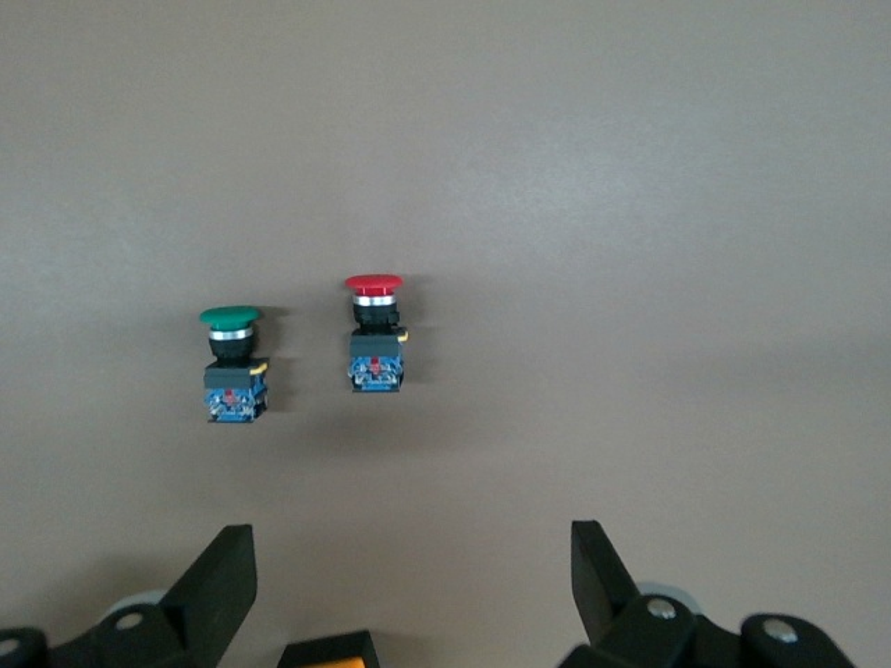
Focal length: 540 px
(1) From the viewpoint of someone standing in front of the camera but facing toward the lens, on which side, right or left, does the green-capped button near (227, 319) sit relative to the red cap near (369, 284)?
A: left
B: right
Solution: B: right
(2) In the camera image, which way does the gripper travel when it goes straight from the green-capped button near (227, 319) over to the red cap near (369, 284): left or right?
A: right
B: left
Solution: A: right
